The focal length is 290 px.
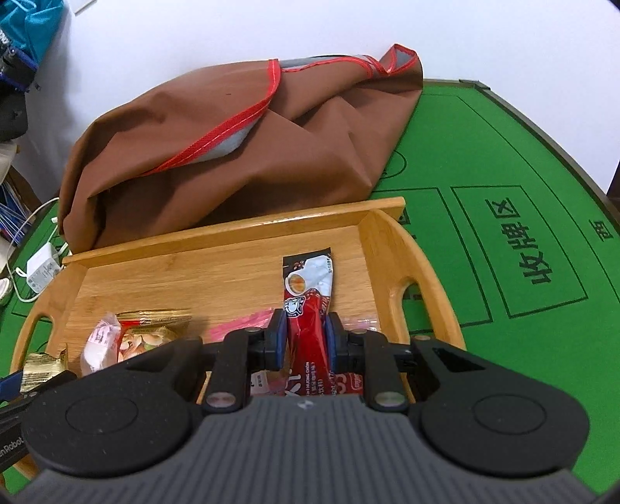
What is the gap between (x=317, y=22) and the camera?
47.7 centimetres

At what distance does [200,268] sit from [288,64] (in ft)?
1.049

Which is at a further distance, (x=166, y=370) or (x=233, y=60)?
(x=233, y=60)

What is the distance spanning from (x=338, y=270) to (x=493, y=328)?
0.125 meters

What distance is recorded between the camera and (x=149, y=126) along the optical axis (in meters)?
0.240

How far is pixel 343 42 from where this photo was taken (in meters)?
0.507

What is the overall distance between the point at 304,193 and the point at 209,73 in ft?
0.770

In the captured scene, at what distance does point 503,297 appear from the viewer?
7.20 inches

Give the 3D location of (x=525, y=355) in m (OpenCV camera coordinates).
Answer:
(0.153, 0.076, 0.148)

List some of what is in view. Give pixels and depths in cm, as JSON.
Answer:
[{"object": "red coffee stick", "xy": [310, 309], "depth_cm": 15.2}]

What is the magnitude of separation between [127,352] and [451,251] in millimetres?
252

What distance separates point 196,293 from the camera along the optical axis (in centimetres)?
21.9

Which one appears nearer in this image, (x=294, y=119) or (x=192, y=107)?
(x=192, y=107)

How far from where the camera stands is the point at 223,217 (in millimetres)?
248

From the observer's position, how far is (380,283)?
0.194 metres

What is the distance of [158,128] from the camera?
238 mm

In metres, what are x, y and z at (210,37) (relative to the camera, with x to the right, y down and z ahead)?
(-0.212, -0.467, 0.497)

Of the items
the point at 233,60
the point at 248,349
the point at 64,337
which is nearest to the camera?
the point at 248,349
